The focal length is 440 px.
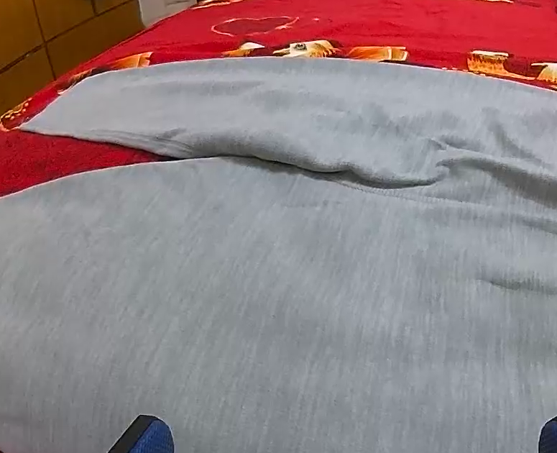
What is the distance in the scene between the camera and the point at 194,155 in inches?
10.92

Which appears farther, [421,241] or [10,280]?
[10,280]

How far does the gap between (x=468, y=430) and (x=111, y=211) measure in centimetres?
22.2

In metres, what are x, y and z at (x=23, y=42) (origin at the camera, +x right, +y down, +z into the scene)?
(-1.206, -0.881, 1.683)

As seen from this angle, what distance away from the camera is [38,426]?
169 millimetres

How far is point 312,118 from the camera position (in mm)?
294

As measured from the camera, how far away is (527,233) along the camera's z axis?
18.8cm

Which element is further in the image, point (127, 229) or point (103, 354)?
point (127, 229)

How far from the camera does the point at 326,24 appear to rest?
587 mm

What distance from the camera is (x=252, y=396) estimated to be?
15.5 centimetres

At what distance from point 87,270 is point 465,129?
0.239 metres

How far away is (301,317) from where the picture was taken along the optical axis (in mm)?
175

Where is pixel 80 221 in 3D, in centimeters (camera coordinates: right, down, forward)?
(-12.3, -0.6, 25.6)

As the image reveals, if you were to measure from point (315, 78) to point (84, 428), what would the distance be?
308 millimetres

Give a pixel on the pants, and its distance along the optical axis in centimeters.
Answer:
(328, 299), 17.7 centimeters

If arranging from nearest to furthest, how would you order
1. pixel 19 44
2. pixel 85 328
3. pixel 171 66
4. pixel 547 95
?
1. pixel 85 328
2. pixel 547 95
3. pixel 171 66
4. pixel 19 44

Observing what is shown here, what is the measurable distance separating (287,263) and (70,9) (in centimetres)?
233.4

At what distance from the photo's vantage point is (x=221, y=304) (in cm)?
18.9
